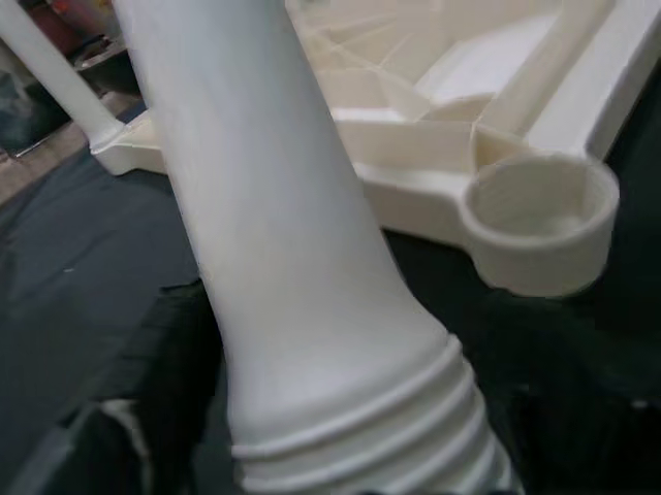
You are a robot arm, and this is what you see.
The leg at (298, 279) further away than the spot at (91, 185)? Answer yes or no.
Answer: No.
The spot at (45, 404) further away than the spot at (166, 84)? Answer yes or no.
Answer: Yes.
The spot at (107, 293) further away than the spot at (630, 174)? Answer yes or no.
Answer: Yes.
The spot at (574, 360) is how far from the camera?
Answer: Looking through the camera, the spot at (574, 360) is about 3 inches away.
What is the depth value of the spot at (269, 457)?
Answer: Seen from the camera, the spot at (269, 457) lies at a depth of 3 inches.
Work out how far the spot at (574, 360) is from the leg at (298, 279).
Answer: Measured in 3D, the distance from the spot at (574, 360) to the leg at (298, 279) is 2 inches.
